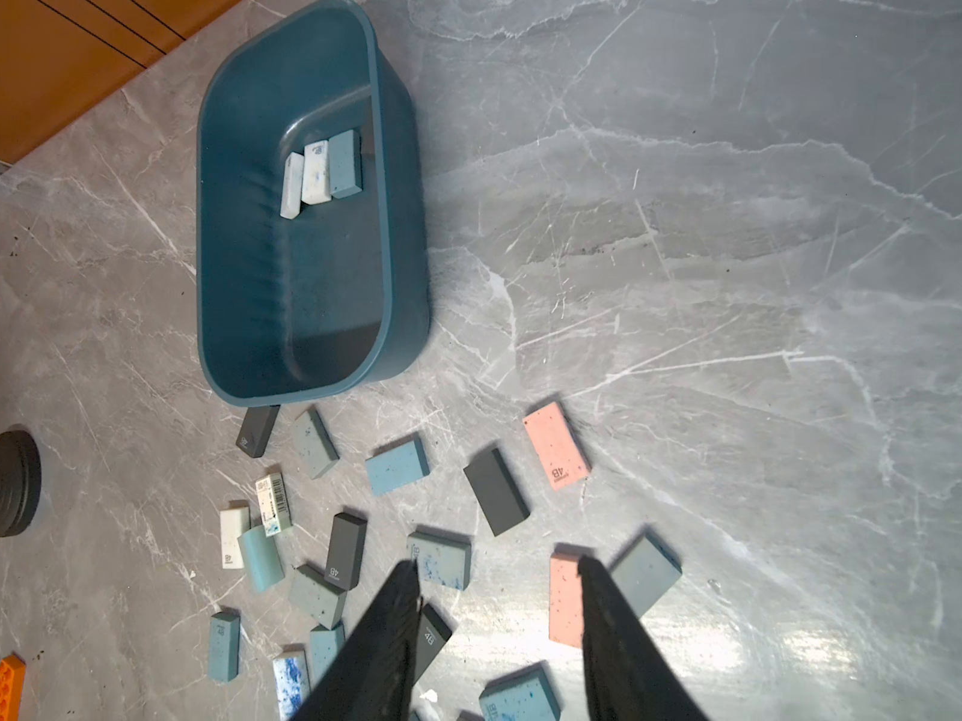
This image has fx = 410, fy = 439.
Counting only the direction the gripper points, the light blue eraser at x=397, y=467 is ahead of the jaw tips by 6.2 in.
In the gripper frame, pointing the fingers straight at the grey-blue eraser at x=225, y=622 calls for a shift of 8.9 in left and 9.7 in down.
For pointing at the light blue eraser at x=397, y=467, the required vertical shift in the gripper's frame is down.
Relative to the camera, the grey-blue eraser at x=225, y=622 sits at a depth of 13.1 in.
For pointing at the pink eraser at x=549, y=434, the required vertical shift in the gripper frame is down.
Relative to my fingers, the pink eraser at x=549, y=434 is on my right.
